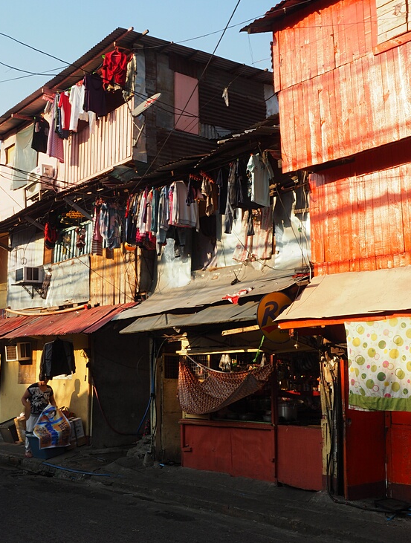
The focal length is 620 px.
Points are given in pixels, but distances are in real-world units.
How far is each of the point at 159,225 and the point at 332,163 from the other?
15.4ft

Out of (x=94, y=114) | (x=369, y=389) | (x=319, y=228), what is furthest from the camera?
(x=94, y=114)

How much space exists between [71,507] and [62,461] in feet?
17.3

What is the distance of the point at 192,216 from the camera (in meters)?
14.0

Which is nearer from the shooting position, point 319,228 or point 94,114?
point 319,228

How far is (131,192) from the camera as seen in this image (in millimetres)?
16389

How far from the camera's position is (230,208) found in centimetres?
1288

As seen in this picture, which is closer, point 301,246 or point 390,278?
point 390,278

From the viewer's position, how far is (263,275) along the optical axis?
12848 mm

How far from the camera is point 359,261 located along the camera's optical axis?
10.8 metres

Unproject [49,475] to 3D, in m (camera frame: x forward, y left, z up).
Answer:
(14.99, 3.75, -4.89)

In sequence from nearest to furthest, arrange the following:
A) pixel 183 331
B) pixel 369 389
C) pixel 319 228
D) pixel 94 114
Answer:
pixel 369 389 → pixel 319 228 → pixel 183 331 → pixel 94 114

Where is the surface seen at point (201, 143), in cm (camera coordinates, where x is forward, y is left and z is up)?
(1781, 13, 369)

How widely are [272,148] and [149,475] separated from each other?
7.55 metres

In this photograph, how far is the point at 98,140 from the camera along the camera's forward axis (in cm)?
1804

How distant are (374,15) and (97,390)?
39.6 ft

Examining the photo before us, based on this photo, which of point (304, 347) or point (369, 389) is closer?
point (369, 389)

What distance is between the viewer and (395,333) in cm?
904

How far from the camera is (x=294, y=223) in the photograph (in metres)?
12.4

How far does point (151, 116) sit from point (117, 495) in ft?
32.2

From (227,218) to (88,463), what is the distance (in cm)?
711

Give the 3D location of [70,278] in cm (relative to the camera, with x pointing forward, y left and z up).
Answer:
(1994, 432, -24)

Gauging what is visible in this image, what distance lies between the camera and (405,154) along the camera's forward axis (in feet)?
33.3
